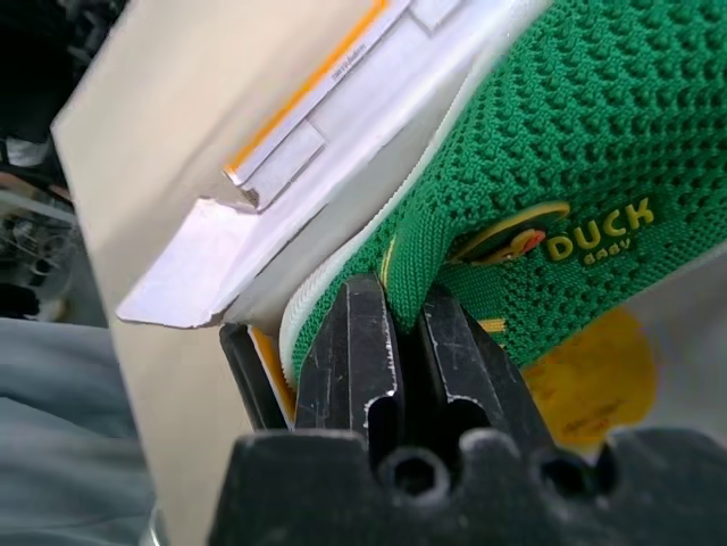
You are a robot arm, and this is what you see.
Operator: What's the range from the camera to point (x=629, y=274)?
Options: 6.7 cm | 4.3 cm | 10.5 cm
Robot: 10.5 cm
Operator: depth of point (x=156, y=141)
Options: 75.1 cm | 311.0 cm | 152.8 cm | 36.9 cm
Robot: 36.9 cm
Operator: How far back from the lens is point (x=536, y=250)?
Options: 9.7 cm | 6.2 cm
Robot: 9.7 cm
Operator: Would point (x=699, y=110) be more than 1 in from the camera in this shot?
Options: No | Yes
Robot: Yes
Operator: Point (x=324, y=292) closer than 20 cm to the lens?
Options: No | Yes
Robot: Yes
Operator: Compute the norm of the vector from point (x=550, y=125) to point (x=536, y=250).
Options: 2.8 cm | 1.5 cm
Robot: 2.8 cm
